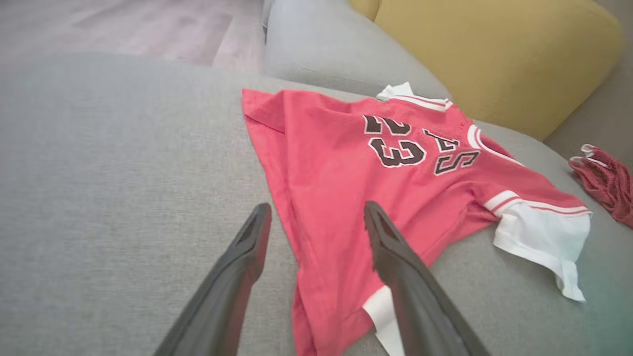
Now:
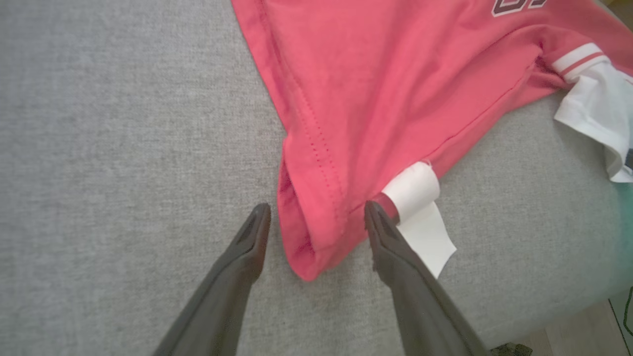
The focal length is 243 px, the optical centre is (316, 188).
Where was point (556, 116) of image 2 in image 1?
[494, 243]
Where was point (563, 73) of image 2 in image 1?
[492, 211]
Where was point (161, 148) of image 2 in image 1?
hidden
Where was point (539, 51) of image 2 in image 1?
[470, 198]
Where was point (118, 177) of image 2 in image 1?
[191, 295]
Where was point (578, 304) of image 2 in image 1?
out of view
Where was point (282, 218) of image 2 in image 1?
[293, 327]
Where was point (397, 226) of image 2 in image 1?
[375, 334]
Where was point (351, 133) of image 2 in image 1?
[339, 267]
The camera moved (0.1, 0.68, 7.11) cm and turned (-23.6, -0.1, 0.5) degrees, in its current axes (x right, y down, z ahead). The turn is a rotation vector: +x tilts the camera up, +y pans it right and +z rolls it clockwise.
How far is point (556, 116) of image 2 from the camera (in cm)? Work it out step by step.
Same point in image 1: (494, 243)
Lens distortion: too large to triangulate
Estimated depth ≈ 17.8 cm
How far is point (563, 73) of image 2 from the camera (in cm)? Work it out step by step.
Same point in image 1: (492, 211)
Lens distortion: too large to triangulate
Estimated depth ≈ 17.5 cm
